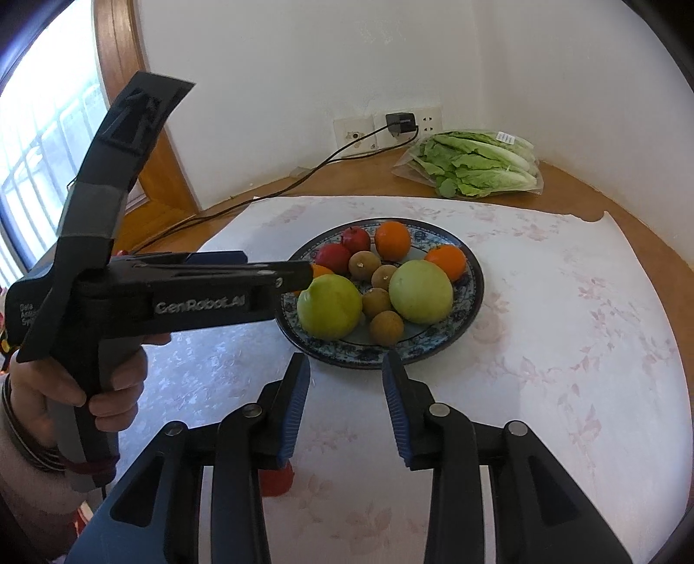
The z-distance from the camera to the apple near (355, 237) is 23.8 centimetres.
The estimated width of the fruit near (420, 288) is 4.4 centimetres.
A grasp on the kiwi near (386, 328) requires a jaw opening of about 2.4 centimetres.
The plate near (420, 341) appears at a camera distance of 17.8 centimetres.
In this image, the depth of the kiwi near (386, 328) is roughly 17.3 centimetres.
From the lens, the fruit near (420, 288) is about 17.0 centimetres away.
